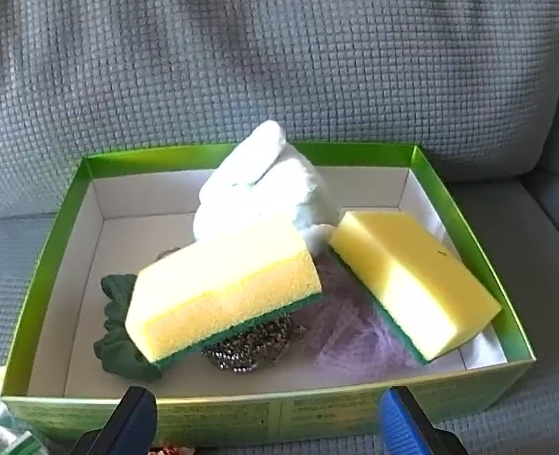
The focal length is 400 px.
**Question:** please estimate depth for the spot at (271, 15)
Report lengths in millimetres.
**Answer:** 261

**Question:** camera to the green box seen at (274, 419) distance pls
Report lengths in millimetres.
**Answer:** 169

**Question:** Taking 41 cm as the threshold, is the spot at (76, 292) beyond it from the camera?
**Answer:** No.

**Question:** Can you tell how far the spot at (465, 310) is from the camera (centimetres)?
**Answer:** 18

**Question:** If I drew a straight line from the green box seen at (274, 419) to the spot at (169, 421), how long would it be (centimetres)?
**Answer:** 5

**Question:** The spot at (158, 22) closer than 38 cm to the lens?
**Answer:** Yes.

